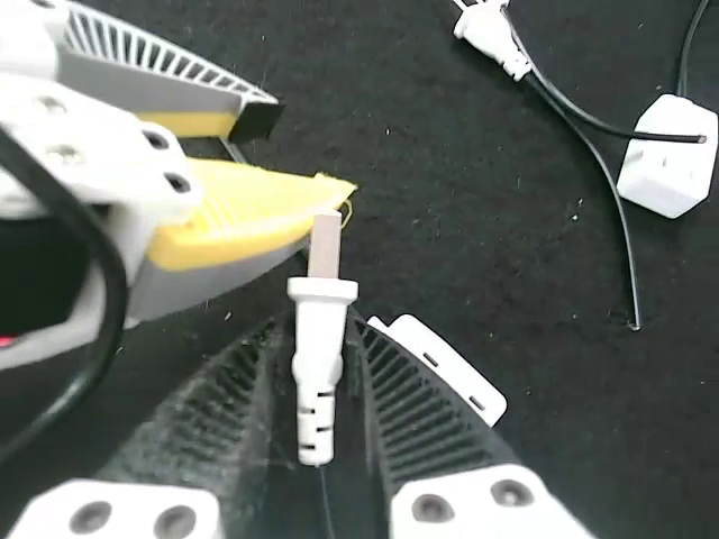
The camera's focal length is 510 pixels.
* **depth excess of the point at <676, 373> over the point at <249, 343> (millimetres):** 93
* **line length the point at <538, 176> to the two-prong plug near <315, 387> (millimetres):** 163
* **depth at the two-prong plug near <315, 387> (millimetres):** 115
